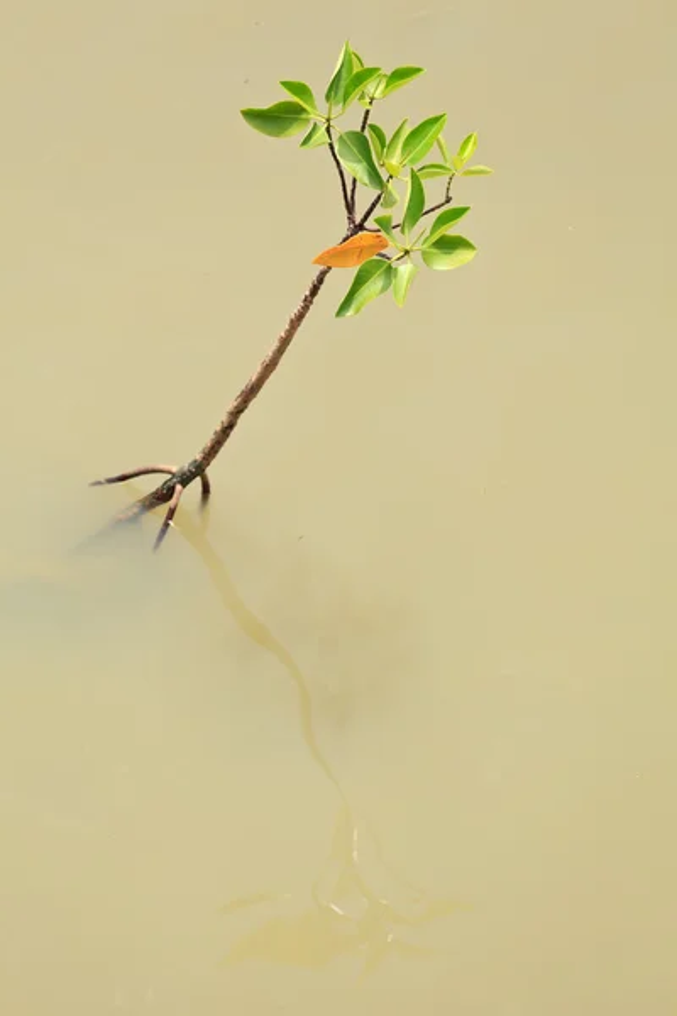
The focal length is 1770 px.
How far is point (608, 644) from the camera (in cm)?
263.8
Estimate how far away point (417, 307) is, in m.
2.911
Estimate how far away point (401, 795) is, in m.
2.500
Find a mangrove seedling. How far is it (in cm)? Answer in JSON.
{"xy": [363, 229], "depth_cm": 211.1}
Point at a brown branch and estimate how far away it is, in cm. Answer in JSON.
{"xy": [220, 430], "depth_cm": 237.2}
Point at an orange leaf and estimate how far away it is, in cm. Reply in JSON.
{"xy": [352, 251], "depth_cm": 203.5}
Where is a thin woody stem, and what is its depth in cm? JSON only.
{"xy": [258, 378], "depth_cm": 229.9}
